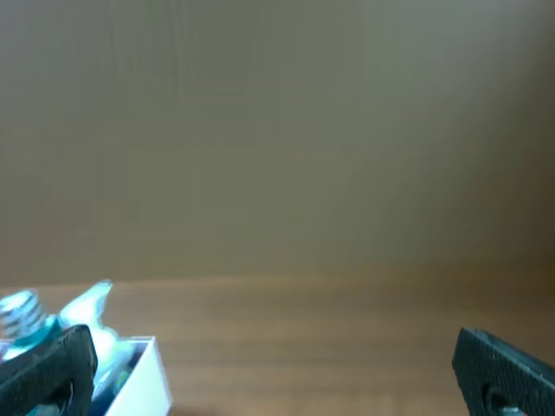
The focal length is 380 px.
What's the camera depth reading for pixel (x=421, y=72)? In cm, please.

It's about 54.8 centimetres away.

Can you estimate how far pixel (x=251, y=331) is from pixel (x=471, y=109)? In cm, please.

The distance is about 46.6 centimetres.

Nearer to camera: pixel (x=125, y=128), or pixel (x=169, y=391)?

Pixel (x=169, y=391) is the nearer one.

